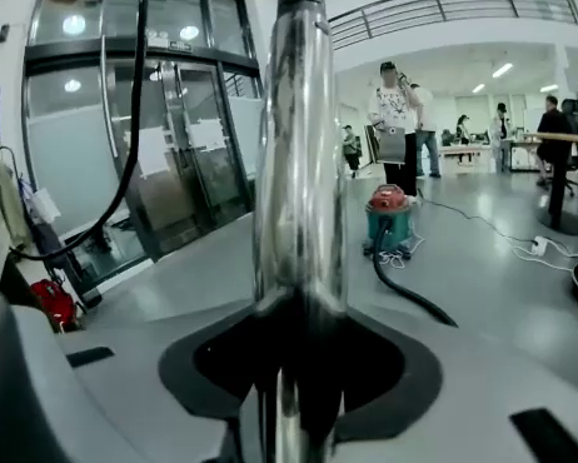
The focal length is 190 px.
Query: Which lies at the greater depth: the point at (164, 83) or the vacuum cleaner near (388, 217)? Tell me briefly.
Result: the point at (164, 83)
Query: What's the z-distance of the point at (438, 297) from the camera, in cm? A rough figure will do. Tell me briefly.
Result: It's about 81 centimetres away.
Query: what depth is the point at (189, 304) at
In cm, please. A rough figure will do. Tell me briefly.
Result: 125 centimetres, roughly.
